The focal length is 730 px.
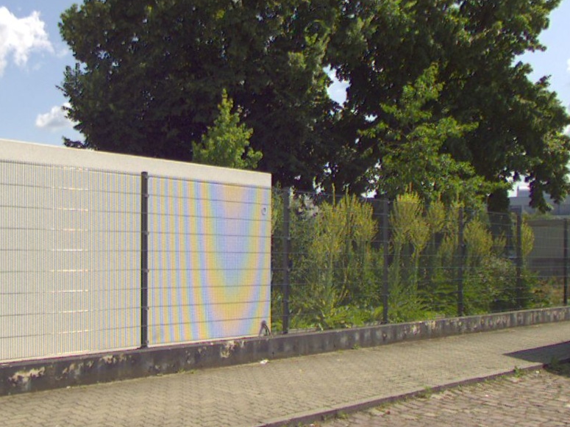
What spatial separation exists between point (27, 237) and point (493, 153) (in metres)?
18.6

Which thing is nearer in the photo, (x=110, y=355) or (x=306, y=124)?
(x=110, y=355)

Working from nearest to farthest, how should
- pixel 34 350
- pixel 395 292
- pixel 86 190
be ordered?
pixel 34 350
pixel 86 190
pixel 395 292

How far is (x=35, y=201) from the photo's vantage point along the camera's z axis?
793 centimetres

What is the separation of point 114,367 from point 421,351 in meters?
4.97

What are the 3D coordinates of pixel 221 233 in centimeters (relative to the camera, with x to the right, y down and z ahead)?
(-91, 27, 1036)

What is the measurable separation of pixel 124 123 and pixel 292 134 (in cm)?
480

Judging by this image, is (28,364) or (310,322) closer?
(28,364)

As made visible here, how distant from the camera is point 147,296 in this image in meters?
7.86

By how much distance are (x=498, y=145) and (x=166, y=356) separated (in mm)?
18088

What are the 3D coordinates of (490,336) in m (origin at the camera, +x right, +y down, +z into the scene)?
(3.30, 2.00, 13.06)

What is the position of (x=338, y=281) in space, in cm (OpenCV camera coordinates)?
(100, 130, 1490)

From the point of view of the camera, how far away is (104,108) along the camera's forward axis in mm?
20420

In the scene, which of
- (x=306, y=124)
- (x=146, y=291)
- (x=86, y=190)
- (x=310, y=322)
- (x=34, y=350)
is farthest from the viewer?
(x=306, y=124)

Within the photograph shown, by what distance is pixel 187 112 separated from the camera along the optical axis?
76.0 feet

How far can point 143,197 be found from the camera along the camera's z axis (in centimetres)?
927

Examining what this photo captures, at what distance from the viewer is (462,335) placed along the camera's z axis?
13026mm

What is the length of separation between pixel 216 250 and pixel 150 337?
1.67m

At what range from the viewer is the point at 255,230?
10996 millimetres

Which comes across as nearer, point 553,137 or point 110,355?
point 110,355

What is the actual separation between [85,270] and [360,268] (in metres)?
7.99

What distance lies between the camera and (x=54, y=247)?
8.12 m

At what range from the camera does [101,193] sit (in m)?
8.71
